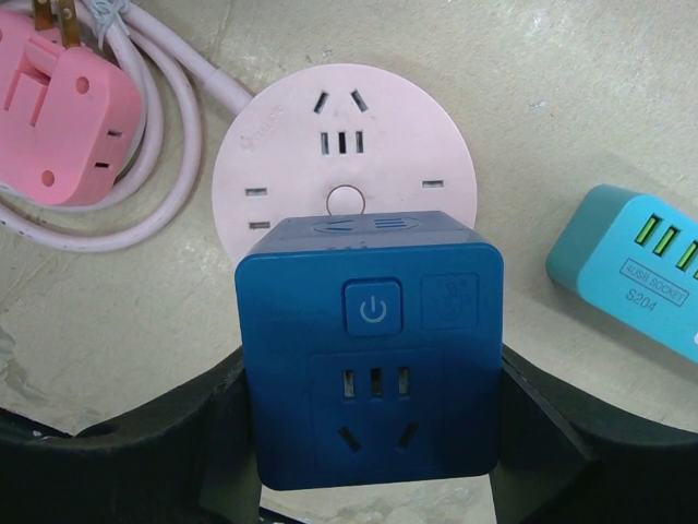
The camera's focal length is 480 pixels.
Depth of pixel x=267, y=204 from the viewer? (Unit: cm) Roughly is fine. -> approximately 18 centimeters
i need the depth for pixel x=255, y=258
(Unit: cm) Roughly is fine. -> approximately 10 centimeters
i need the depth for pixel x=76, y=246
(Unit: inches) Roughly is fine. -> approximately 8 inches
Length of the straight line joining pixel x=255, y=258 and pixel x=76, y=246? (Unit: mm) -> approximately 145 millimeters
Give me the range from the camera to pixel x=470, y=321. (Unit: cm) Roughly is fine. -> approximately 10 centimeters
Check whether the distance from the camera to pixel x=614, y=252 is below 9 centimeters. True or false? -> false
